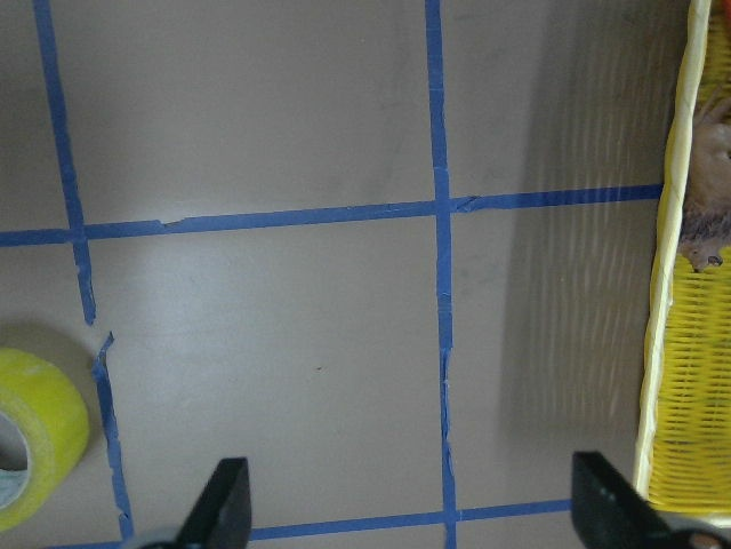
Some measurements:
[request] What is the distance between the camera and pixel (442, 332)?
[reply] ~0.38 meters
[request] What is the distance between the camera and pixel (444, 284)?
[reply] ~0.37 meters
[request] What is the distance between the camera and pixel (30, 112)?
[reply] ~0.34 meters
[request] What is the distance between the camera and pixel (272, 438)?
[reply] ~0.39 meters
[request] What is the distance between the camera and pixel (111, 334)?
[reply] ~0.37 meters
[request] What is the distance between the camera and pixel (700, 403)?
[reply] ~0.39 meters
